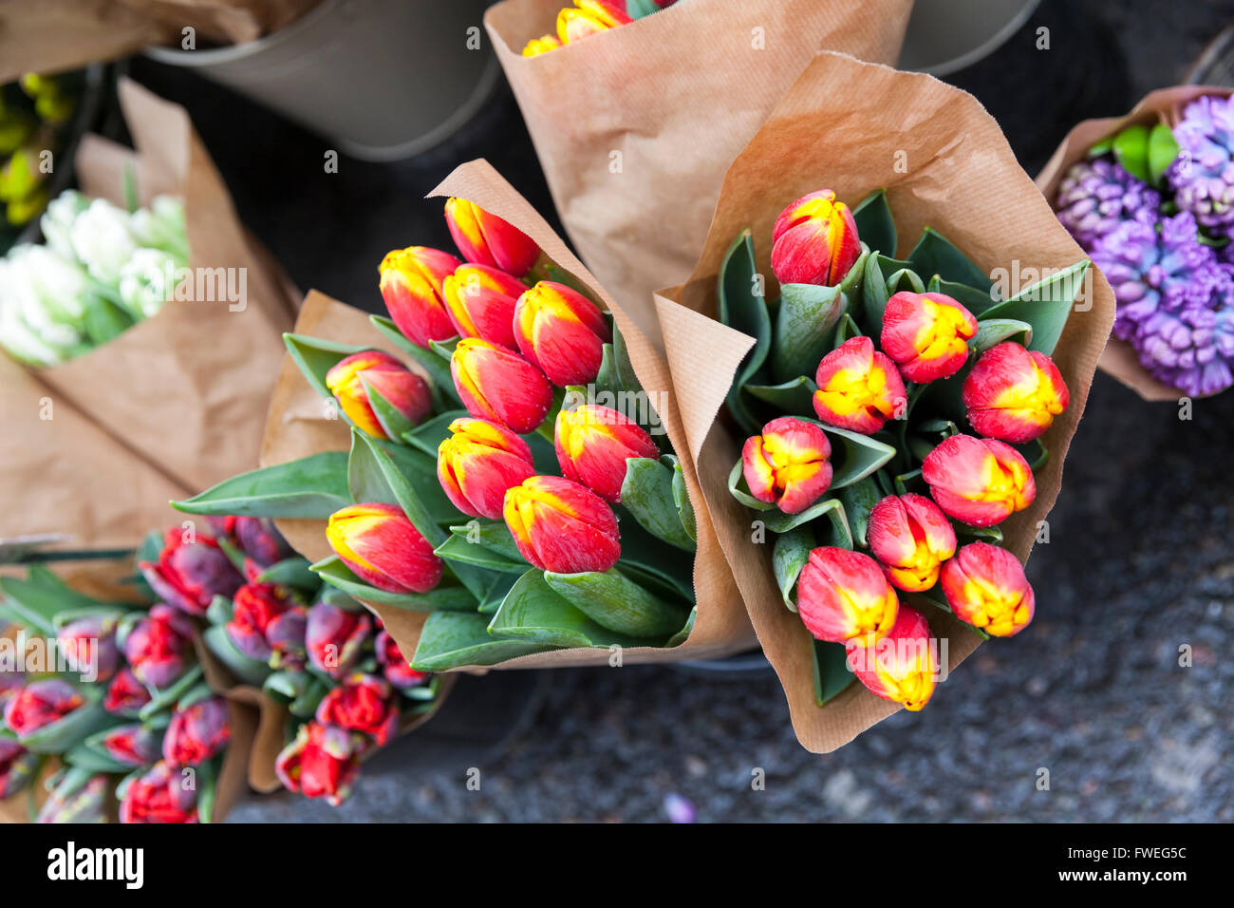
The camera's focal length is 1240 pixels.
Q: Estimate depth: the brown paper wrapping located at column 918, row 197.
1. 59.8 centimeters
2. 20.7 centimeters
3. 101.5 centimeters
4. 35.2 centimeters
A: 1.
Q: Which is closer to the camera if you compare the bouquet wrapped in paper located at column 880, row 385 and the green tulip leaf located at column 745, row 319?
1. the bouquet wrapped in paper
2. the green tulip leaf
A: 1.
Q: what is distance between the bouquet wrapped in paper located at column 880, row 385 and the spot at column 1171, row 663
1. 76.6 centimeters
2. 49.3 centimeters
A: 2.
Q: Distance from camera: which is greater, the red and yellow tulip located at column 562, row 525 or the spot at column 364, row 488?
1. the spot at column 364, row 488
2. the red and yellow tulip located at column 562, row 525
A: 1.
Q: Need depth of the tulip bud located at column 383, row 547 from the camera.
1. 58.0 centimeters
2. 84.0 centimeters
A: 1.
